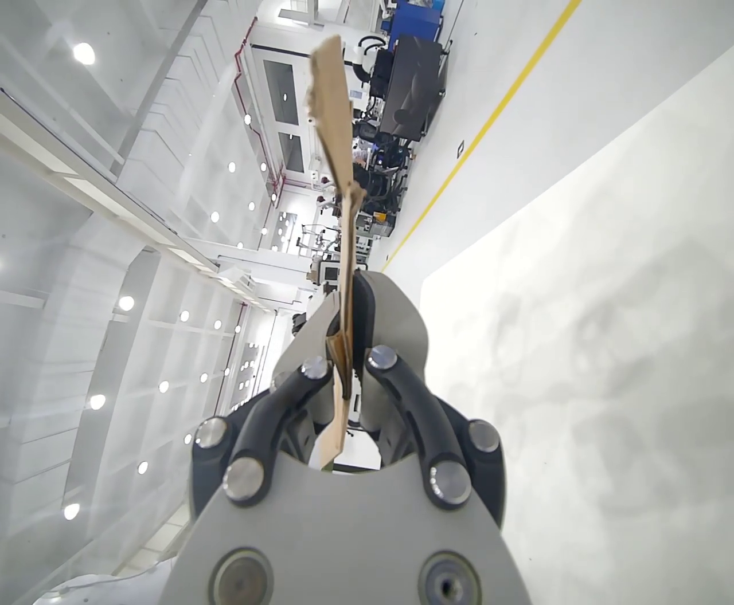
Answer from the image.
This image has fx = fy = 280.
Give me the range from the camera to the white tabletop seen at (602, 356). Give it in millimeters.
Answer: Around 226 millimeters
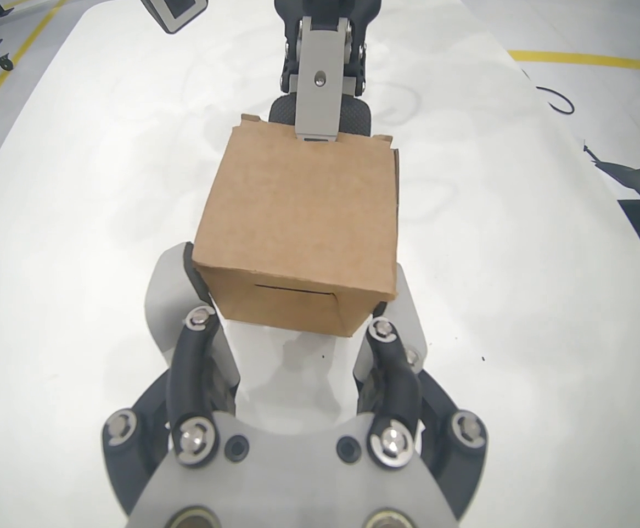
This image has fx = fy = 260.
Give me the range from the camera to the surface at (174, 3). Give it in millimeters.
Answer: Around 132 millimeters
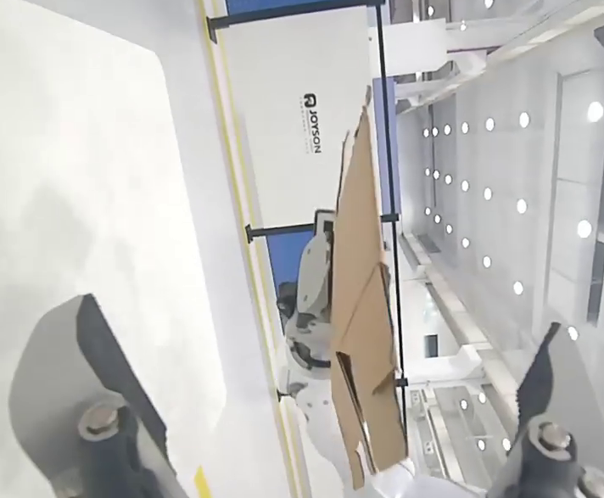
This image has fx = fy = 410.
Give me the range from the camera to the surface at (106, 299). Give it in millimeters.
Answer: Around 434 millimeters
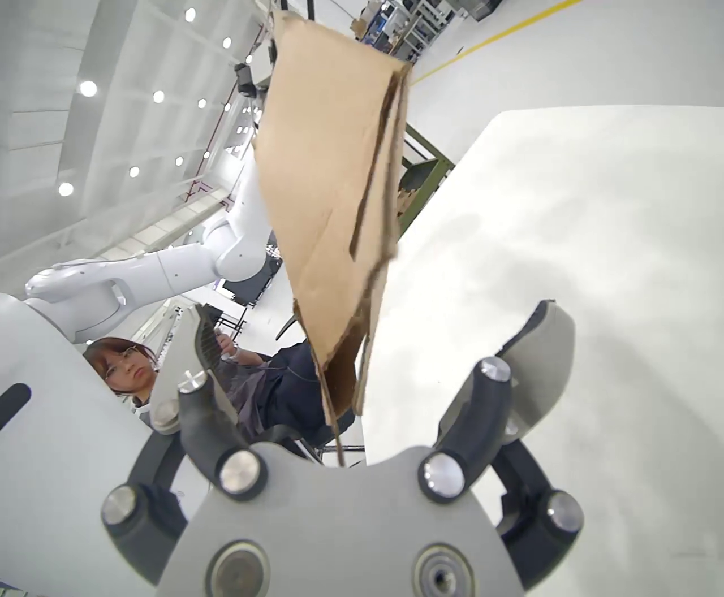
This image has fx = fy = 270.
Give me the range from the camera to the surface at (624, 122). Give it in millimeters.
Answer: Around 287 millimeters
